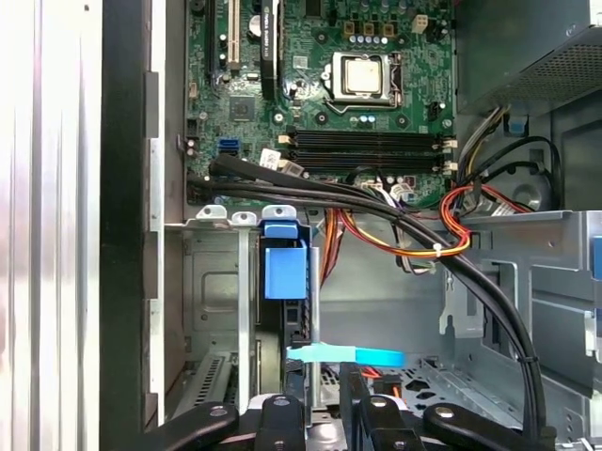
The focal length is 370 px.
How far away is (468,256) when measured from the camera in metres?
0.320

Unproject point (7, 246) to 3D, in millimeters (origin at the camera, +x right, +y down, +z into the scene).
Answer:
(-261, 15, 326)

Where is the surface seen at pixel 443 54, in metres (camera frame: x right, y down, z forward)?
(0.135, -0.167, 0.350)

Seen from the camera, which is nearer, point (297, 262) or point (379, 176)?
point (297, 262)

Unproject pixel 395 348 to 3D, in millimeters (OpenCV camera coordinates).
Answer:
(90, 113, 356)

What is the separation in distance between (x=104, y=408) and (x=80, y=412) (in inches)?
8.51

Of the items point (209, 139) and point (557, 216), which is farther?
point (209, 139)

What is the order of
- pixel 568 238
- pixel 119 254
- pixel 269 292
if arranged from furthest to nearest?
pixel 568 238 → pixel 269 292 → pixel 119 254

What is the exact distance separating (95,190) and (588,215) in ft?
1.214

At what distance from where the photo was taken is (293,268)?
0.625 feet

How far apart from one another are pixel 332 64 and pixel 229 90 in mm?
96

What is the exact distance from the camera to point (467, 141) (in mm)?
360

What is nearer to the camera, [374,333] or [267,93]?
[267,93]

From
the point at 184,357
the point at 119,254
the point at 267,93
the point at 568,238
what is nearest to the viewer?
the point at 119,254

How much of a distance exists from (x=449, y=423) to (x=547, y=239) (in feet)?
0.594

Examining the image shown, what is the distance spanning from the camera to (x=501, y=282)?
0.352 meters

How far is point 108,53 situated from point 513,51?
0.903 ft

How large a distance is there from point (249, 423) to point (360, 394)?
0.119 feet

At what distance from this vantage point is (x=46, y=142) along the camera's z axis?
331 millimetres

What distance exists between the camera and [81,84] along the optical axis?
33.7cm

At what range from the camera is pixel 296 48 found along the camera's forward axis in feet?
1.107

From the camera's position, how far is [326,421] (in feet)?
0.748

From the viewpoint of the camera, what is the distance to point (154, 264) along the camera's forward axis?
0.175 metres
